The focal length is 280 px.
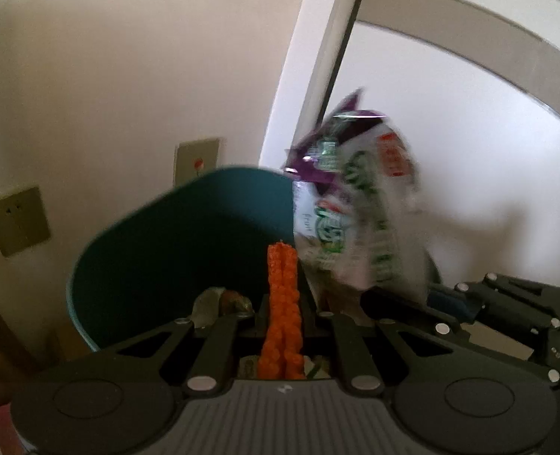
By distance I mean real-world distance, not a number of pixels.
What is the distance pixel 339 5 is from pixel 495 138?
287 millimetres

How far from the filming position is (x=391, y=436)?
0.041 meters

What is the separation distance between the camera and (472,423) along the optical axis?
0.038 meters

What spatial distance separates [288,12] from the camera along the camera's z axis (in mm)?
303

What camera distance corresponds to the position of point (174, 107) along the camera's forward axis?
0.293 m

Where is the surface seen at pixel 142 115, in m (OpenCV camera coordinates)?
(-0.155, -0.128, 0.268)

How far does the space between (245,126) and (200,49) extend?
6.17 inches

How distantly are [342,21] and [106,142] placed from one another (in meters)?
0.362

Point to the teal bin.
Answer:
(182,247)

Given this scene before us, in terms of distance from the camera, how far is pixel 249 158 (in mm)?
462

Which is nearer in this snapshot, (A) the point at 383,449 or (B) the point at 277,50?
(A) the point at 383,449

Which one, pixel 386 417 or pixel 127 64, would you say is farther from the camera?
pixel 127 64

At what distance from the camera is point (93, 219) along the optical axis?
0.294 meters

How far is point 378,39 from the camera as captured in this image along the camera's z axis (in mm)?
328

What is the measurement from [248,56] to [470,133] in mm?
318

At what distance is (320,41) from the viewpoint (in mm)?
334

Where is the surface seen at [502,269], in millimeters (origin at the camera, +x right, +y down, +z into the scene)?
(345, 61, 324)

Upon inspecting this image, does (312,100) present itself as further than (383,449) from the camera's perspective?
Yes

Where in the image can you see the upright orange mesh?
(284,302)
